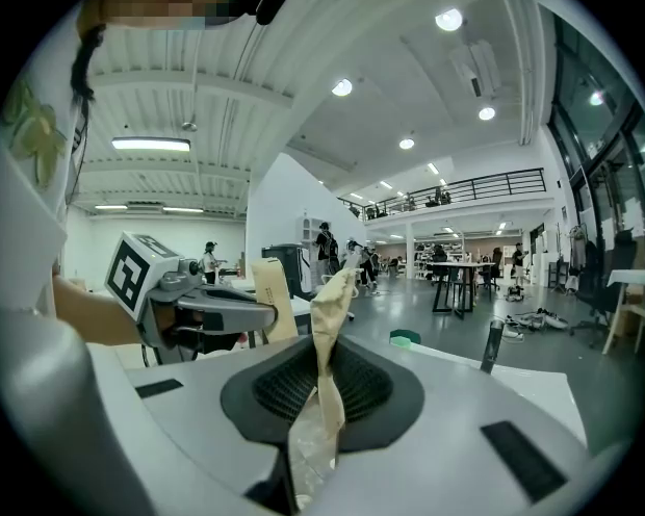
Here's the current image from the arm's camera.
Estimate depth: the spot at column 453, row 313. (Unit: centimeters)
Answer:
193.6cm
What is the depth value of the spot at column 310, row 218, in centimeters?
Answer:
407.2cm
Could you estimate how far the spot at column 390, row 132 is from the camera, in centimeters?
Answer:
480.2cm
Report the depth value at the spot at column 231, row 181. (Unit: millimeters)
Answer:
3193mm
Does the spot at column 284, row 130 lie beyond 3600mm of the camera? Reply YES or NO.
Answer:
NO
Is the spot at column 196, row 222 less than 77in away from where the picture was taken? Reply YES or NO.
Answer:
NO
